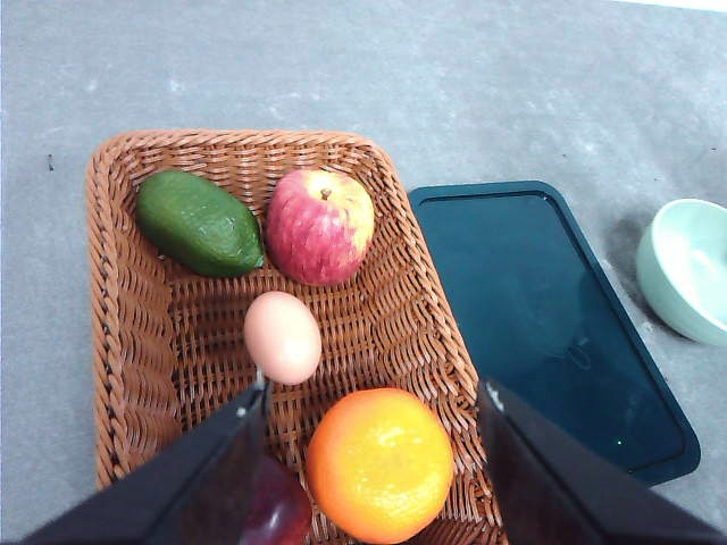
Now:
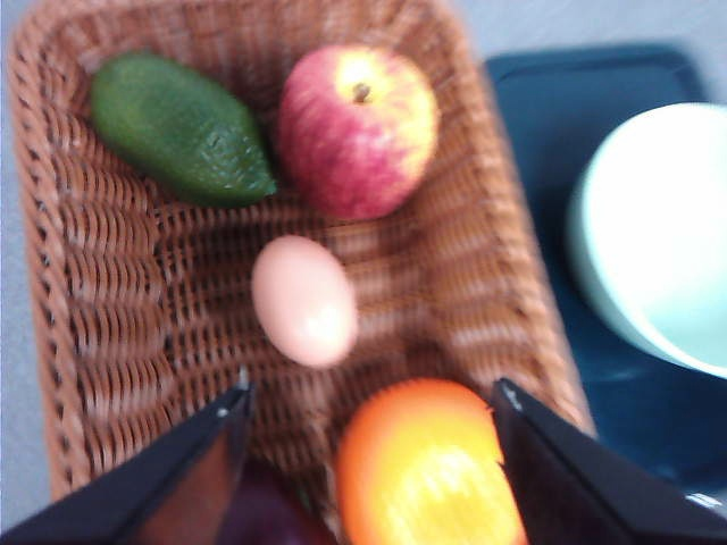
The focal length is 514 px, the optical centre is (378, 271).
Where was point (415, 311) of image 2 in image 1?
[366, 356]
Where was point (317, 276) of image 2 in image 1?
[295, 314]
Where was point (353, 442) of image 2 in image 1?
[323, 428]
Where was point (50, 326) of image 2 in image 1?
[106, 334]
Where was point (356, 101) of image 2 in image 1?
[322, 198]
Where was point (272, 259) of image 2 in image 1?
[260, 305]
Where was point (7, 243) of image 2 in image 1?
[51, 306]
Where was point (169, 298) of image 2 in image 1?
[178, 343]
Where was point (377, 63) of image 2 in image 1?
[336, 177]
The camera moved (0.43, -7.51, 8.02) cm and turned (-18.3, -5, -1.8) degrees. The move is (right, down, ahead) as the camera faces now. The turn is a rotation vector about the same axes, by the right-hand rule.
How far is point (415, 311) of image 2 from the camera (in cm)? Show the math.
Match in image 1: (366, 356)
Lens distortion: small
Corrected for the turn = (366, 356) rotated by (18.3, 5, 1.8) degrees = (411, 191)
Disparity in y = 191 - 311 = -120 px
Pixels from centre = 191 - 271 = -80 px
Depth = (focal length · move down - pixels from centre · move ahead) / disparity = (514 · (-7.51) - (-80) · 8.02) / (-120) = (-3860.14 - (-641.6)) / (-120) = -3218.54 / (-120) = 26.8 cm
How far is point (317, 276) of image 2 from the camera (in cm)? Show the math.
Match in image 1: (295, 314)
Lens distortion: small
Corrected for the turn = (295, 314) rotated by (18.3, 5, 1.8) degrees = (341, 146)
Disparity in y = 146 - 276 = -130 px
Pixels from centre = 146 - 271 = -125 px
Depth = (focal length · move down - pixels from centre · move ahead) / disparity = (514 · (-7.51) - (-125) · 8.02) / (-130) = (-3860.14 - (-1002.5)) / (-130) = -2857.64 / (-130) = 22.0 cm
